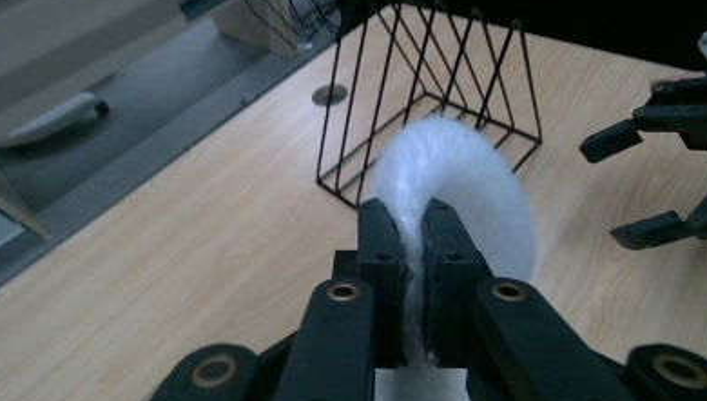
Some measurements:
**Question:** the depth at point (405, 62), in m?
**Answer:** Approximately 0.553 meters

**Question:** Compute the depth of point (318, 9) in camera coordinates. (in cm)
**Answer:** Approximately 190.2 centimeters

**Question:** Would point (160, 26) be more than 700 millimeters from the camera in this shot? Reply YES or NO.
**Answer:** YES

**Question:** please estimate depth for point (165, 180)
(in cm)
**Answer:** Approximately 48.0 centimeters

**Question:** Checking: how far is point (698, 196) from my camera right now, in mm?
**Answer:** Approximately 345 millimeters

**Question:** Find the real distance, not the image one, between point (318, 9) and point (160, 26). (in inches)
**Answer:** Approximately 32.8 inches

